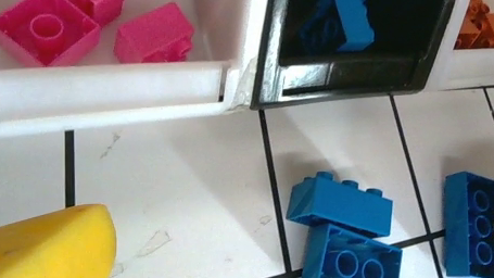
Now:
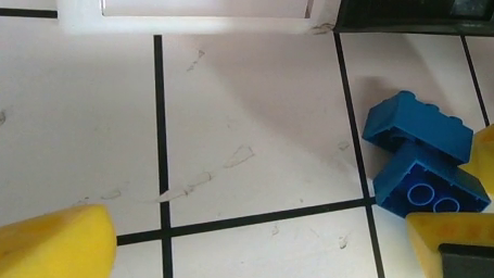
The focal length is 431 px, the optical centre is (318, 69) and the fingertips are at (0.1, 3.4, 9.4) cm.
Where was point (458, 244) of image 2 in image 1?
out of view
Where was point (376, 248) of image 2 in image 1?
out of view
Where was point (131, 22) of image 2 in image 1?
[31, 124]
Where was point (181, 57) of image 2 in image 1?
[95, 142]
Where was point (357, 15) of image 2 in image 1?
[273, 94]
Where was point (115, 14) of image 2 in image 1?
[12, 119]
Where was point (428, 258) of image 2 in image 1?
out of view
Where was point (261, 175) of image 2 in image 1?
[177, 260]
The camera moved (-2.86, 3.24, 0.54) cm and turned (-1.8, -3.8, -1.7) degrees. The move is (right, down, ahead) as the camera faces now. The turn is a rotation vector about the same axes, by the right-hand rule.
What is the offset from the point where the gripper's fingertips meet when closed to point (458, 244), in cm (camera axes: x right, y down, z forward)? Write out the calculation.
Match in image 1: out of view, so can't triangulate
Estimated depth: about 17.5 cm
Right of the camera = (x - centre x) * depth / focal length = (458 - 318) * 17.5 / 431 = 5.7 cm
Down from the camera = (y - centre y) * depth / focal length = (244 - 69) * 17.5 / 431 = 7.1 cm
From the fingertips = (right, down, depth) - fingertips = (5.7, 7.1, 17.5) - (0.1, 3.4, 9.4) = (5.6, 3.7, 8.1) cm
Between the fingers? no
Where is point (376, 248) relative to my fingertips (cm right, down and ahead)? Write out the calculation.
Match in image 1: out of view, so can't triangulate
Estimated depth: about 21.6 cm
Right of the camera = (x - centre x) * depth / focal length = (376 - 318) * 21.6 / 431 = 2.9 cm
Down from the camera = (y - centre y) * depth / focal length = (248 - 69) * 21.6 / 431 = 9.0 cm
From the fingertips = (right, down, depth) - fingertips = (2.9, 9.0, 21.6) - (0.1, 3.4, 9.4) = (2.8, 5.6, 12.2) cm
Between the fingers? no
